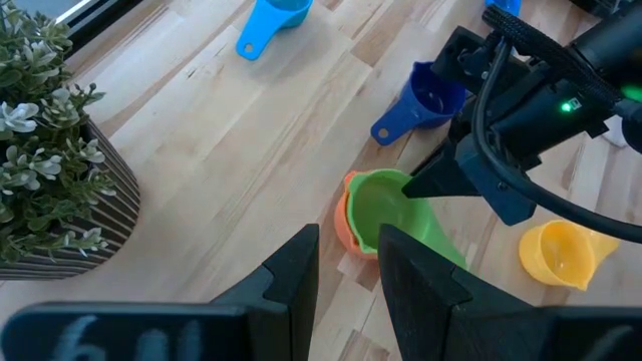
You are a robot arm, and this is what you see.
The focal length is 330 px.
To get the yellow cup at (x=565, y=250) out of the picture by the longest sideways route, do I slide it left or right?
Left.
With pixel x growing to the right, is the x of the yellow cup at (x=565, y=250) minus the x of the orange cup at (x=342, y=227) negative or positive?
Positive.
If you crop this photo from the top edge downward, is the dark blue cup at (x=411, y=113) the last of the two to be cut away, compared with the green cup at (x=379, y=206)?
No.
